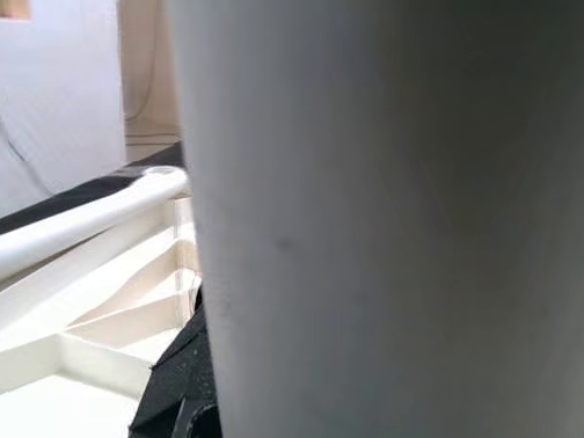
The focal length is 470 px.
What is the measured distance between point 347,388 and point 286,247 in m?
0.019

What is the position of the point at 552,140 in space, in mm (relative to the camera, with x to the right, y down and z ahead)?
(24, -7, 43)

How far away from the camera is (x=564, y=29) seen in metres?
0.041

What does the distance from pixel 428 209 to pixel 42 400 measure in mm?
342

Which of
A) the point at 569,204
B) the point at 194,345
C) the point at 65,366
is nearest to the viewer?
the point at 569,204

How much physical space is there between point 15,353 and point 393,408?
333mm

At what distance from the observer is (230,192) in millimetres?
52

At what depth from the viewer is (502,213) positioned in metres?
0.045

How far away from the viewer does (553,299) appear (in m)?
0.049

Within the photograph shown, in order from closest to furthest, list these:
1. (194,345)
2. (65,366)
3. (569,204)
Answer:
(569,204) < (194,345) < (65,366)

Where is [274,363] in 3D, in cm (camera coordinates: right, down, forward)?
(-0.2, 1.7, 5.6)

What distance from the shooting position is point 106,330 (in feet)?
1.154

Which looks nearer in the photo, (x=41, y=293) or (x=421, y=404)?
(x=421, y=404)

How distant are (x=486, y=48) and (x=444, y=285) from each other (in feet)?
0.076

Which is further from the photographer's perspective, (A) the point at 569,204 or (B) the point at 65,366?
(B) the point at 65,366

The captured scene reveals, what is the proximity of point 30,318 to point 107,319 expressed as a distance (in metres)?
0.067

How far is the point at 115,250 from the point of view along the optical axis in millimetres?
474

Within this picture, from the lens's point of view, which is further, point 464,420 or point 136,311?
point 136,311

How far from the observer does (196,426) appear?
2.56 inches

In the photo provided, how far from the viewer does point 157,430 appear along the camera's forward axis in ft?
0.216

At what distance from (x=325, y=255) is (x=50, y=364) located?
341mm

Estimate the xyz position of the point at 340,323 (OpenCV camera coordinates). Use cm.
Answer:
(0.5, 1.2, 5.2)

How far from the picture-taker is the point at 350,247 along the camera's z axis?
48 millimetres
